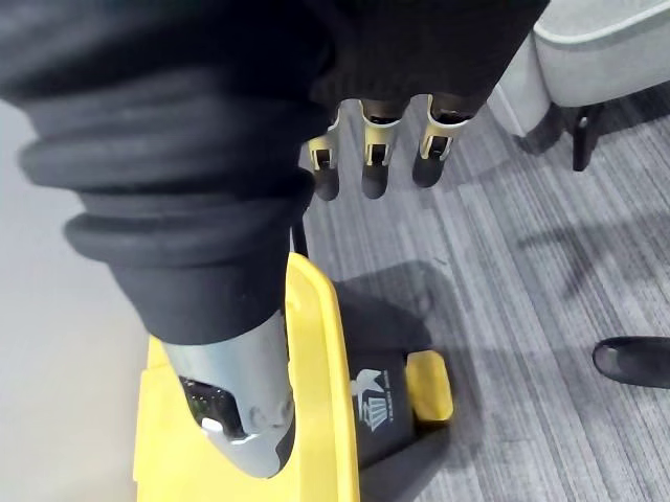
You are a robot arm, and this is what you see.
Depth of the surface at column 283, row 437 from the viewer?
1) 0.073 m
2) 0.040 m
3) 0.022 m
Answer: 1) 0.073 m
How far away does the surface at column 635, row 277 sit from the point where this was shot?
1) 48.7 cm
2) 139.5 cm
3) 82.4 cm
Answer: 1) 48.7 cm
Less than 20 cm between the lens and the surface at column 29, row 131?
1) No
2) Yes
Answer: 1) No
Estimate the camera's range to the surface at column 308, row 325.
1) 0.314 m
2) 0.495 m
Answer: 1) 0.314 m
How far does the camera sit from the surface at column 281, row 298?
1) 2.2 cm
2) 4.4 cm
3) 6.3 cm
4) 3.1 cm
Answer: 3) 6.3 cm
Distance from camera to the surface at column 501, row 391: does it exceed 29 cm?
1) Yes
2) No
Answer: 1) Yes
